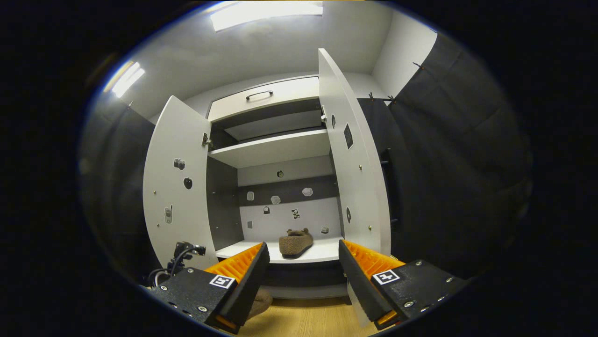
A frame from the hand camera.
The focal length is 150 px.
[INFO] measured depth of the handle at (259, 93): 55.4 centimeters.
[INFO] the point at (409, 232) vs the shelved slipper at (295, 243) nearer: The shelved slipper at (295, 243).
[INFO] depth reading for the point at (210, 238): 42.2 centimeters.
[INFO] shallower of the point at (405, 194) and the point at (193, 159): The point at (193, 159).
[INFO] measured depth of the point at (277, 71): 167.1 centimeters.
[INFO] the point at (404, 258) depth: 64.8 centimeters.
